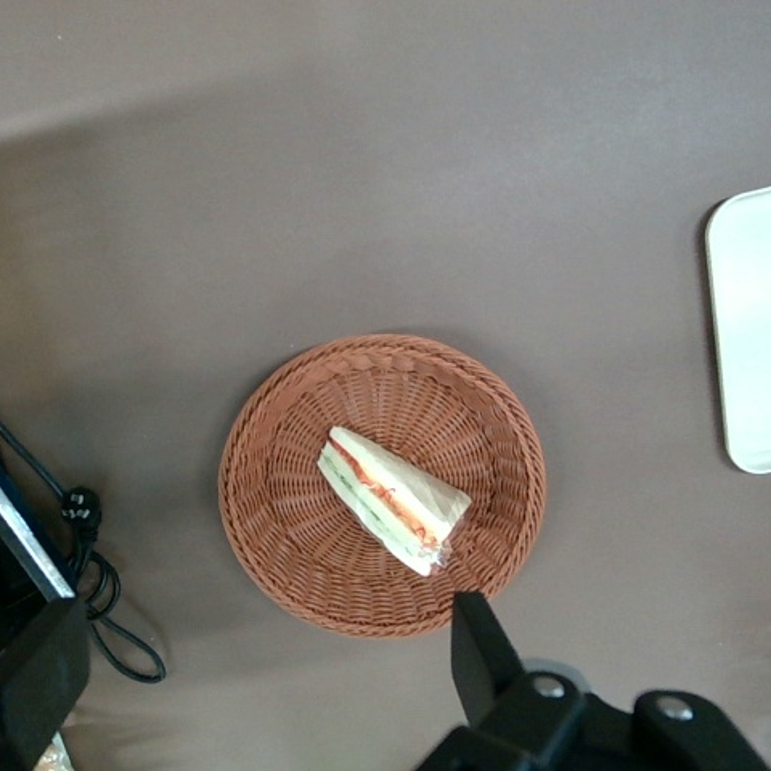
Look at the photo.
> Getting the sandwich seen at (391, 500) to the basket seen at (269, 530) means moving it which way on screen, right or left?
Left.
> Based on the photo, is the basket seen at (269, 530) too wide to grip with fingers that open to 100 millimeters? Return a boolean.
True
